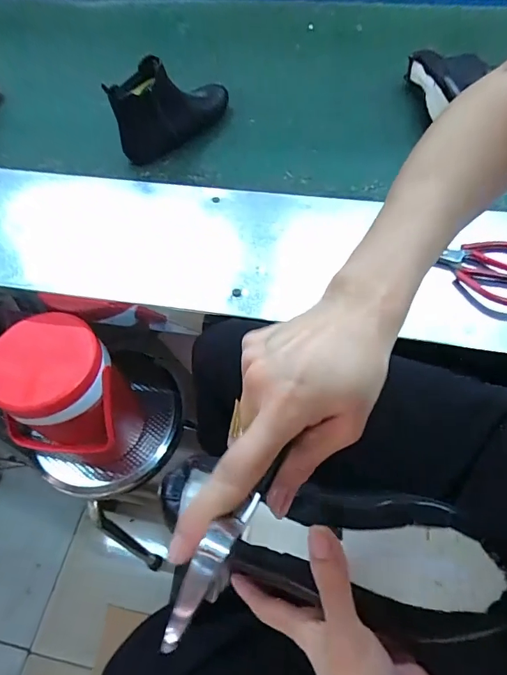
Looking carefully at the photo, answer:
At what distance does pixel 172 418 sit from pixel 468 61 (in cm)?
89.3

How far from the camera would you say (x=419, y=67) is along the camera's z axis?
29.81 inches

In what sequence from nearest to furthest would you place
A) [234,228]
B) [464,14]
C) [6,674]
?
[234,228]
[6,674]
[464,14]

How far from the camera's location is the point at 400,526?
282 mm

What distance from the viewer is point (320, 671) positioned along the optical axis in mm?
247

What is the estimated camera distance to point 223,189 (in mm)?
650

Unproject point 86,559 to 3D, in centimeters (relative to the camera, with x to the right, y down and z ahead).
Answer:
(-41.4, 55.0, 106.7)

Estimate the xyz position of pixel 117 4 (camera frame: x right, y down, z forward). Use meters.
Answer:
(-0.352, -0.864, 1.117)

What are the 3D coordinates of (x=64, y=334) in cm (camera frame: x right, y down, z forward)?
(-24.6, -0.4, 56.1)

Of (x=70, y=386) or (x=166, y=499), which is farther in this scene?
(x=70, y=386)

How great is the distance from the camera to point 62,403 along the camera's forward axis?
0.527m

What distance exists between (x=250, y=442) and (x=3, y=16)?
4.606 feet

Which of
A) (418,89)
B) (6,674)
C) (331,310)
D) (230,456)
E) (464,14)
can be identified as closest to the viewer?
(230,456)

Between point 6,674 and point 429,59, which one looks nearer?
point 429,59

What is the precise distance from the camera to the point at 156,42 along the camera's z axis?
1.156 metres

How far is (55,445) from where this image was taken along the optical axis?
2.045 feet

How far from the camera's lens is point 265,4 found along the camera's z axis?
104.9cm

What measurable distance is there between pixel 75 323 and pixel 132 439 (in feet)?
0.853

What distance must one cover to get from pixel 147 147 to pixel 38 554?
1.010 m

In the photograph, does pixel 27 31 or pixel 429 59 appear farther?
pixel 27 31

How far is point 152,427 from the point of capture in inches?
29.99

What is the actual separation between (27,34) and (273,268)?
1.091 m

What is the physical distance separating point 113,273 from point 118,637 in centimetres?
64.9
